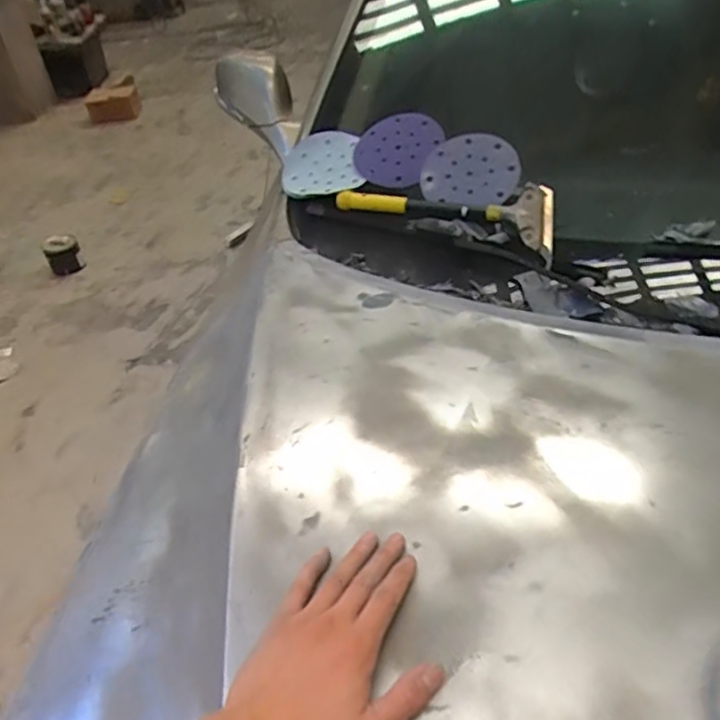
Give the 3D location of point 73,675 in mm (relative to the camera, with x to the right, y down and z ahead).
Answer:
(-236, 261, 487)

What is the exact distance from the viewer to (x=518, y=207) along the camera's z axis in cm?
83.5

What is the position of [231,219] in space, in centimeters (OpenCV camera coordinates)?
(-60.9, -66.3, 279.4)

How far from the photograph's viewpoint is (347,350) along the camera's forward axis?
2.215 ft

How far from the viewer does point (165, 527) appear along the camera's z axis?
0.56 metres

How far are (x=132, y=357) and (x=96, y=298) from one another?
36.8cm

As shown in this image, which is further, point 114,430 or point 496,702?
point 114,430

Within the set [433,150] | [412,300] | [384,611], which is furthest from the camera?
[433,150]

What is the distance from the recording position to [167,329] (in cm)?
220.7

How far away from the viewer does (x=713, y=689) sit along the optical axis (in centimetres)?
38.2

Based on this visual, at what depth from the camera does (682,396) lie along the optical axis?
0.56 metres

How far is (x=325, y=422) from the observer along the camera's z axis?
0.59 metres

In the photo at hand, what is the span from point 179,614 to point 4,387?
1.96m

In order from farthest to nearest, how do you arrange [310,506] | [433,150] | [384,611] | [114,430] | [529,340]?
1. [114,430]
2. [433,150]
3. [529,340]
4. [310,506]
5. [384,611]

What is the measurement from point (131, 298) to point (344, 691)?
2238 mm

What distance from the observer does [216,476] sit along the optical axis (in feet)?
1.91

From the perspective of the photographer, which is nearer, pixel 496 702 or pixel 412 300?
pixel 496 702

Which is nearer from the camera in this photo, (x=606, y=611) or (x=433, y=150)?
(x=606, y=611)

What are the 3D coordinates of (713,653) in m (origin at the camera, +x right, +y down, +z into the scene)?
(0.238, 0.198, 0.398)

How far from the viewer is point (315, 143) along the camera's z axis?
0.97 m

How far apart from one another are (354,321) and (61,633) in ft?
1.42

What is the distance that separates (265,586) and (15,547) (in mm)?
1472

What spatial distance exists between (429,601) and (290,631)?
0.11 m
